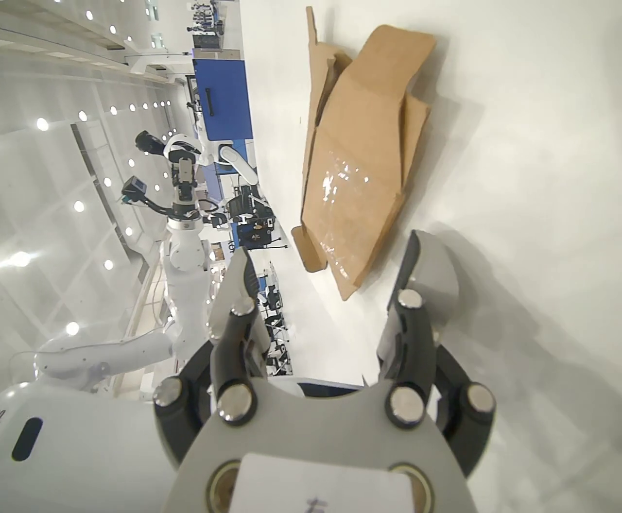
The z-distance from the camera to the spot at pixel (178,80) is 555.0 centimetres.
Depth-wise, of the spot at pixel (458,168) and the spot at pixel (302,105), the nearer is the spot at pixel (458,168).
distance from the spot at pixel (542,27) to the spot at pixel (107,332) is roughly 636.0 centimetres
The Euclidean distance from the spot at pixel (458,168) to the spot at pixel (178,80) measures 772.0 centimetres.
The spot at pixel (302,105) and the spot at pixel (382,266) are 19.8 centimetres apart.
